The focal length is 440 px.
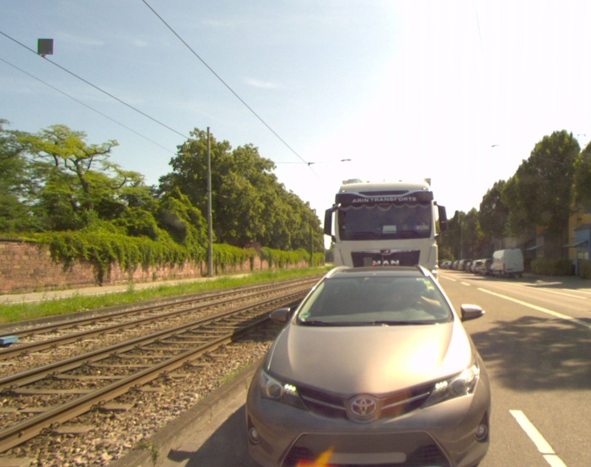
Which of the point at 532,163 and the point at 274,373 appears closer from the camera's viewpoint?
the point at 274,373

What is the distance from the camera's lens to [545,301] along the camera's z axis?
47.5ft

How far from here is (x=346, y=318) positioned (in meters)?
5.06

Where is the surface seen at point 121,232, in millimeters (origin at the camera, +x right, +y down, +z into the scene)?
(-9459, 92, 28471)

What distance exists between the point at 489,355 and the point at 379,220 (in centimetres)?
590

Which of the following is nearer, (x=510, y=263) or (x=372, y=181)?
(x=372, y=181)

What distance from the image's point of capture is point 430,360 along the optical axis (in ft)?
9.65

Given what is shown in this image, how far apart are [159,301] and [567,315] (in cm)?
1378

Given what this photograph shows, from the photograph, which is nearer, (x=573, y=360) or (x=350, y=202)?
(x=573, y=360)

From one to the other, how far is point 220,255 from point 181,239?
21.5 ft

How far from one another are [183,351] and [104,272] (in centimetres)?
1651

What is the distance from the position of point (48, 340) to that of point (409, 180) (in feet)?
29.9

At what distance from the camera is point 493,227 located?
57.5 m

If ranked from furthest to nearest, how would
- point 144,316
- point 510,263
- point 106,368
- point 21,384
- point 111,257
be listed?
point 510,263, point 111,257, point 144,316, point 106,368, point 21,384

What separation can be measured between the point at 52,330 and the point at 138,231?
17.6 metres

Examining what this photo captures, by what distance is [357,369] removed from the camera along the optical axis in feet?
9.61

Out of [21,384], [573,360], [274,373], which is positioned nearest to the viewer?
[274,373]

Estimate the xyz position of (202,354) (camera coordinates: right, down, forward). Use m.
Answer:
(-1.45, 2.05, 7.83)

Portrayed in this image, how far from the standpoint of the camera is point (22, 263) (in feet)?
65.1

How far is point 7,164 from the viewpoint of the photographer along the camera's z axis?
68.3 m

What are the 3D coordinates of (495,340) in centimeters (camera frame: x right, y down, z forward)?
(394, 210, 796)

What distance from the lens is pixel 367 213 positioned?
1025 centimetres

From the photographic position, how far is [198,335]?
10902 mm
